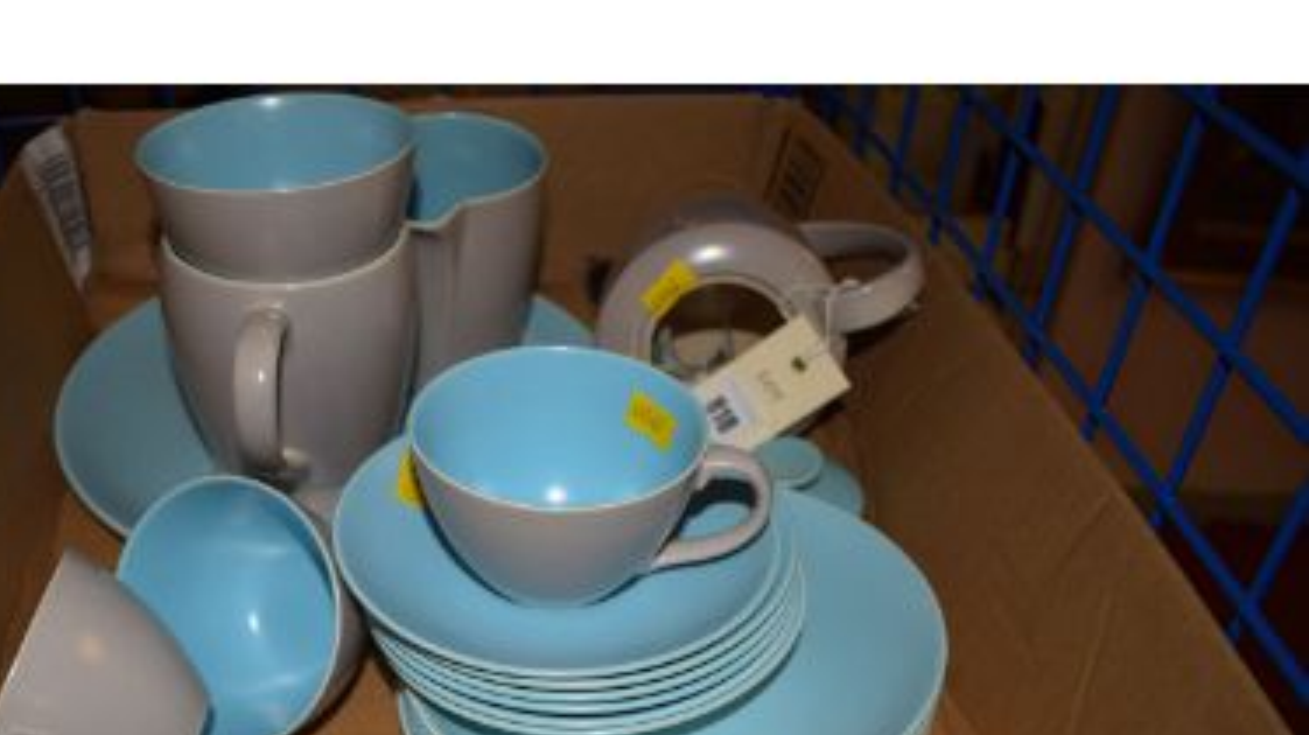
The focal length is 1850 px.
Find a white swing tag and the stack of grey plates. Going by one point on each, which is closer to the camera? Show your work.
White swing tag: at (771, 386), depth ≈ 65.1 cm
Stack of grey plates: at (568, 645), depth ≈ 53.9 cm
Compare the depths: 53.9 < 65.1
Closer to the camera: stack of grey plates
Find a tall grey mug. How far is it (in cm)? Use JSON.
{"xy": [295, 365], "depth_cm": 58.9}
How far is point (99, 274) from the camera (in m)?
0.797
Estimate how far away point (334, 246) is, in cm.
57.6
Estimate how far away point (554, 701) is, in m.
0.511
